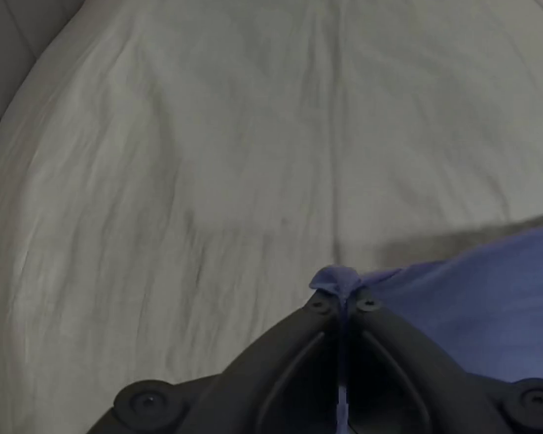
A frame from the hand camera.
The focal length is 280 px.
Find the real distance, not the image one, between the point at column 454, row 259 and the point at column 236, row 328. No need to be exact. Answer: 16 cm
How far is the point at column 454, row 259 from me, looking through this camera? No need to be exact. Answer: 17 cm
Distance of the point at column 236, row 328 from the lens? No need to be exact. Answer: 18 cm
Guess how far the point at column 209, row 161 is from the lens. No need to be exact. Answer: 23 cm
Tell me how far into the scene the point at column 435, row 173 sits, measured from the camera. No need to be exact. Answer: 20 cm
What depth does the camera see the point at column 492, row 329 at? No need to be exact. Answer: 15 cm
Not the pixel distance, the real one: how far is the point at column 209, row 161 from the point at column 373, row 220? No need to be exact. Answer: 14 cm
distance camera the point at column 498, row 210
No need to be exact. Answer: 18 cm
